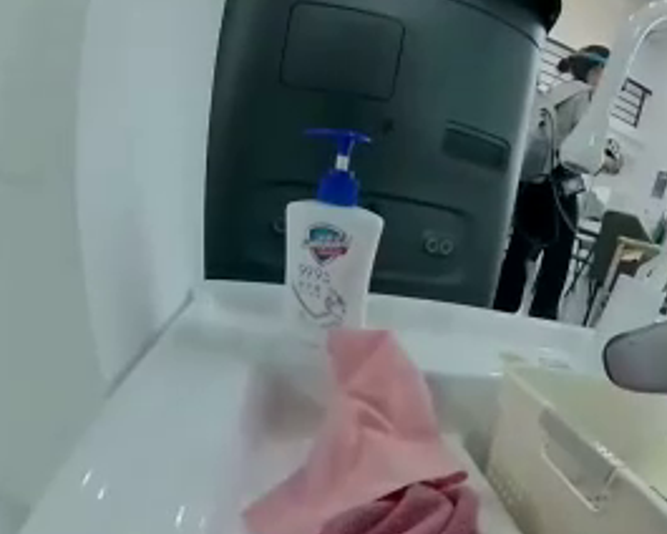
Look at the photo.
Given the point at column 227, row 180 and the point at column 590, row 515, return the one closer to the camera.
=> the point at column 590, row 515
Is the point at column 376, row 447 at less than 30 cm from the camera? (Y/N)
=> Y
How much is the distance from the point at column 376, row 447 to the point at column 295, row 285? Roughly is fine.
=> 15 cm
